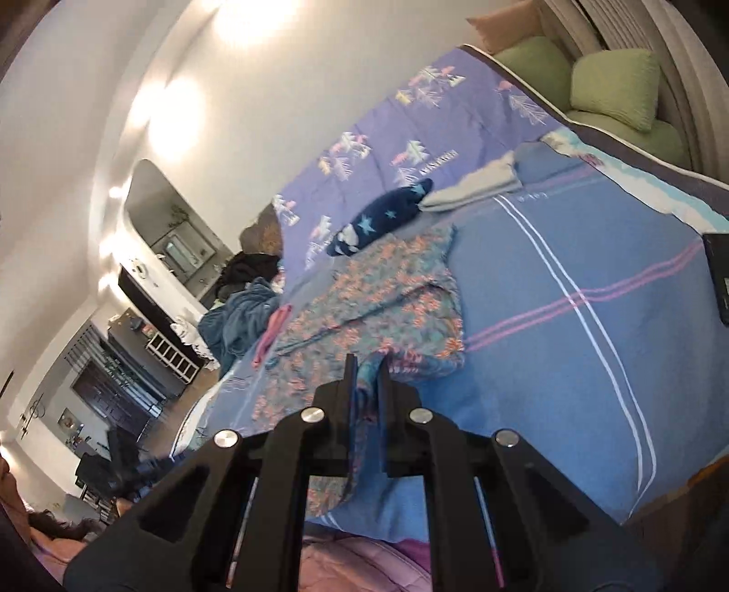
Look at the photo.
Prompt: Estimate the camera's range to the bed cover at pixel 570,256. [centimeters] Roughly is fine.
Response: about 27 centimeters

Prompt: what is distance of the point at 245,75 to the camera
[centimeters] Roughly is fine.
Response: about 130 centimeters

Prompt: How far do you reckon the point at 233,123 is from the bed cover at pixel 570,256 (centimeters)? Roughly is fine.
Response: about 203 centimeters

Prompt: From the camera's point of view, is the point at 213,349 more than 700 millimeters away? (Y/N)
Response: Y

